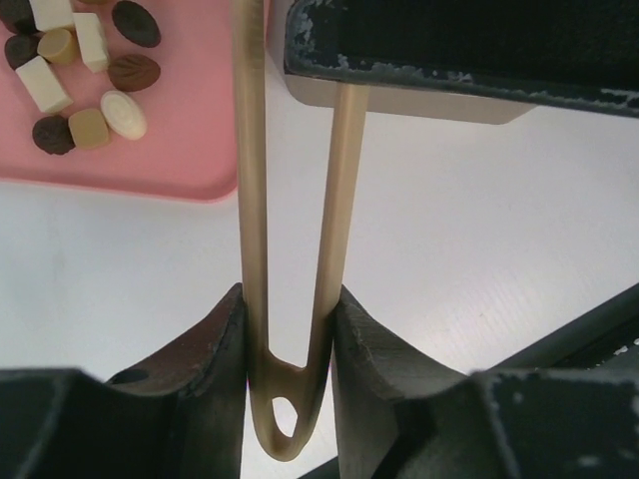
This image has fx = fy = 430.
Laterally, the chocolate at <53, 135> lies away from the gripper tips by 170 mm left.
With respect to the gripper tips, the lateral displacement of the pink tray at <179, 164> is 84 mm left.
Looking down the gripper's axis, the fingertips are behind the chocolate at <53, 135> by 170 mm.
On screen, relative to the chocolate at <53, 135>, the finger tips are lower.
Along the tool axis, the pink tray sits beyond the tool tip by 166 mm.
